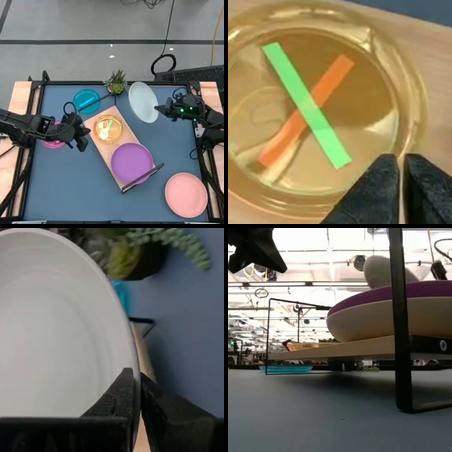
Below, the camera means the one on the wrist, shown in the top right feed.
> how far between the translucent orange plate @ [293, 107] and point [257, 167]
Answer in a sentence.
distance from the translucent orange plate @ [293, 107] to point [257, 167] is roughly 1.9 inches
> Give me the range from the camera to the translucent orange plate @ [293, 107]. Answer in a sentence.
From the viewpoint of this photo, the translucent orange plate @ [293, 107] is 11.2 inches away.
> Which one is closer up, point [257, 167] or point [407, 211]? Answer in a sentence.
Measured from the camera, the closer of point [257, 167] and point [407, 211] is point [407, 211].
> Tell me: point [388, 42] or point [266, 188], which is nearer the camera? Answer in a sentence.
Checking point [388, 42] against point [266, 188], the one with less depth is point [266, 188].
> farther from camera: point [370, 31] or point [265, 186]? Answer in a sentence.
In this photo, of point [370, 31] and point [265, 186], the more distant one is point [370, 31].
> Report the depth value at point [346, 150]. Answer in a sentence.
Seen from the camera, point [346, 150] lies at a depth of 10.9 inches.
